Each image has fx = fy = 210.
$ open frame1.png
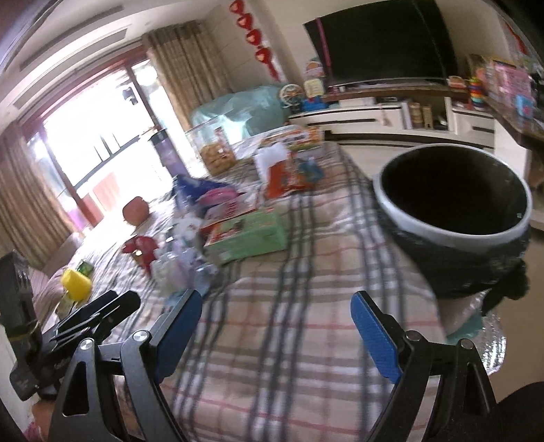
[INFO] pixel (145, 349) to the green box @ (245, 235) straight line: 7 in
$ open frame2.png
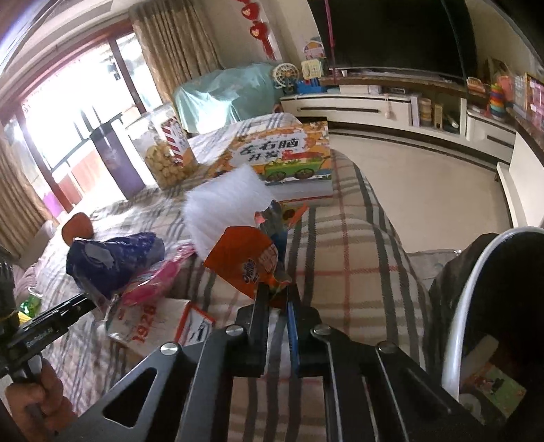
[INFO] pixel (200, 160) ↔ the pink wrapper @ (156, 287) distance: 13 in
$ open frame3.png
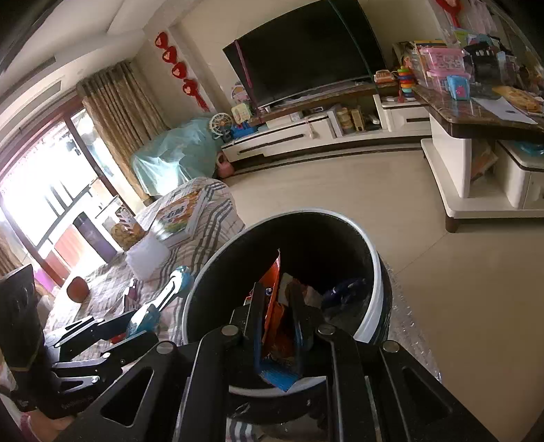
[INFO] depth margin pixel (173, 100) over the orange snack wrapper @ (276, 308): 85 in
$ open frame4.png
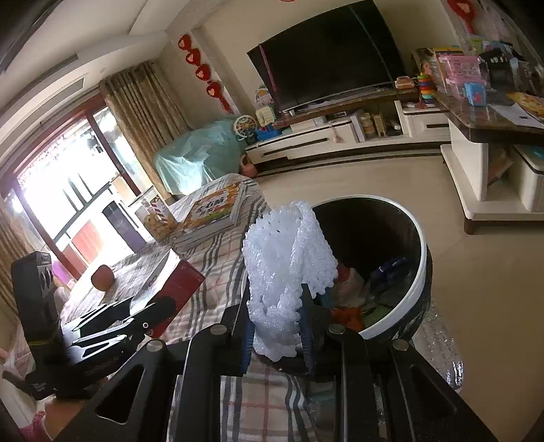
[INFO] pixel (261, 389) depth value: 6 in
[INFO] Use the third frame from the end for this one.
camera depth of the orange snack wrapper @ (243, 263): 5 in
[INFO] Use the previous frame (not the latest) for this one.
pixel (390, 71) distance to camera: 41 in
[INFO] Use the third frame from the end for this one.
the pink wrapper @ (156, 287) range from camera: 5 in
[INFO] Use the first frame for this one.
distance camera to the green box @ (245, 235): 9 in
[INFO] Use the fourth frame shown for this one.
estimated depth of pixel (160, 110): 92 in
